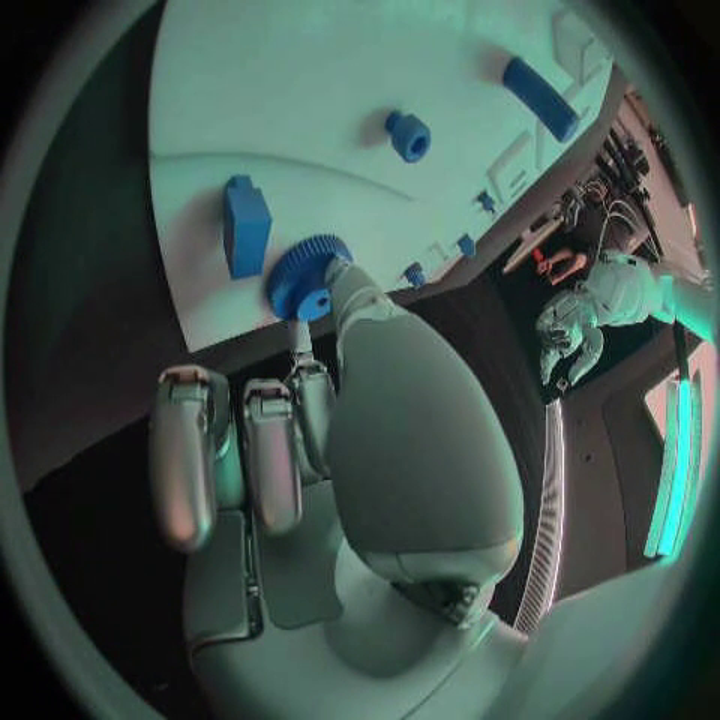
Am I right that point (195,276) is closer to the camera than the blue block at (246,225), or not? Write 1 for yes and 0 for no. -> 0
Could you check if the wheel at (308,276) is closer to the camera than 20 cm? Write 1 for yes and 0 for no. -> 1
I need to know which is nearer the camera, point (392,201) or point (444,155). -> point (444,155)
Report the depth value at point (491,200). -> approx. 15.6 cm
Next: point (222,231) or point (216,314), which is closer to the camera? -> point (222,231)
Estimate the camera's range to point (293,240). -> approx. 10.0 cm
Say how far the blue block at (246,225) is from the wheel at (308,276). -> approx. 6.3 cm
